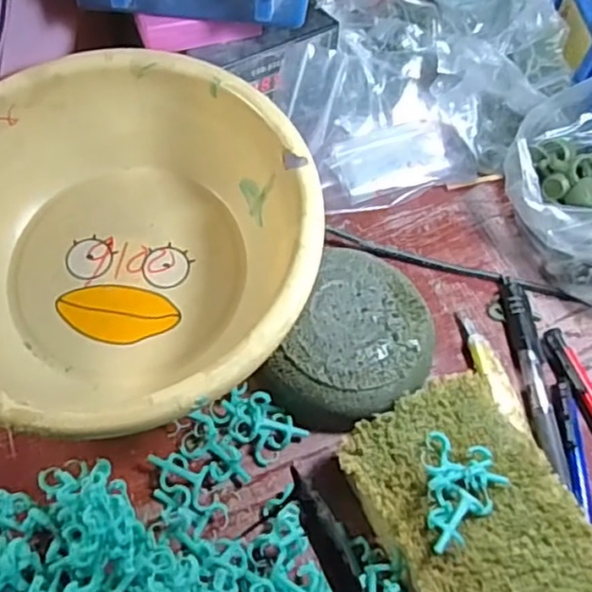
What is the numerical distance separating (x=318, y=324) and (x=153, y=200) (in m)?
0.14

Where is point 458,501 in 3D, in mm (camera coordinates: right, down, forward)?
(74, 93, 322)

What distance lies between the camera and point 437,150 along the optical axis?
0.48m

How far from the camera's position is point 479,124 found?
47.6cm

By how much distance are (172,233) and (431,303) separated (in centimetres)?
17.5

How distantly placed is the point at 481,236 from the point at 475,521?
0.681 feet

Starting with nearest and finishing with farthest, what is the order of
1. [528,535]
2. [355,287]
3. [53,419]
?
[53,419] < [528,535] < [355,287]

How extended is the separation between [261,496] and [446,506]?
9.6 cm

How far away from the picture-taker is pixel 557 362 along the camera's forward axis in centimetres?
41.6

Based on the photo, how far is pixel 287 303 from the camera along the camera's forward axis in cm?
32.3

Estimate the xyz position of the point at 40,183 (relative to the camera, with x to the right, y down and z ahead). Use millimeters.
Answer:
(-169, -74, 408)

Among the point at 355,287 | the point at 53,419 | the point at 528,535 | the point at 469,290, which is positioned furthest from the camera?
the point at 469,290

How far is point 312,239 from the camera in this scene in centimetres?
33.9

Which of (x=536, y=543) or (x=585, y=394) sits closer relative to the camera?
(x=536, y=543)

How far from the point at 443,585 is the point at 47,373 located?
23.5 cm

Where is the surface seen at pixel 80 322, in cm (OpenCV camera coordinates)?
(-13.2, 1.6, 38.9)

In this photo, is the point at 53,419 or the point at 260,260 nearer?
the point at 53,419

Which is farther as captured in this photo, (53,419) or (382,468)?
(382,468)

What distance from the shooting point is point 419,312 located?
389mm

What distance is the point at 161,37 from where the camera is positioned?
38.7 cm

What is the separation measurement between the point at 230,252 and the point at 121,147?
0.11m

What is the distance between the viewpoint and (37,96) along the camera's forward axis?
0.38 m

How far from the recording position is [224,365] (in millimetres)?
307
